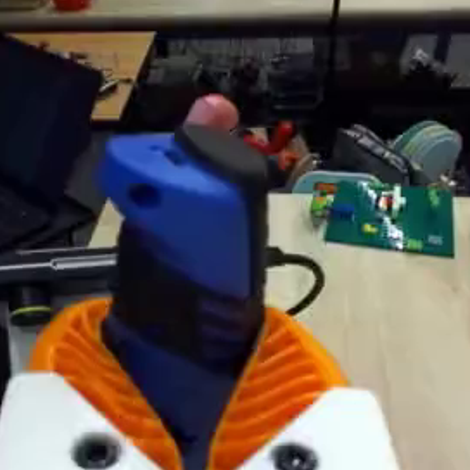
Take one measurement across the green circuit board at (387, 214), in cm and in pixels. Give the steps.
True size ≈ 19.3 cm
Opposite edges: (310, 205), (452, 222)
Size in pixels = √((452 - 310)² + (222 - 205)²) = 143 px
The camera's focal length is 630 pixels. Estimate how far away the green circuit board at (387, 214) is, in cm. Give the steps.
Distance = focal length × true size / size in pixels = 630 × 19.3 / 143 = 85.0 cm
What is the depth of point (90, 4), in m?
2.20
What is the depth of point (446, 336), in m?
0.68
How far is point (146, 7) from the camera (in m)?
2.15
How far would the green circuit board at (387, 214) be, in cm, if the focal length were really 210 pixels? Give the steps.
Distance = focal length × true size / size in pixels = 210 × 19.3 / 143 = 28.3 cm
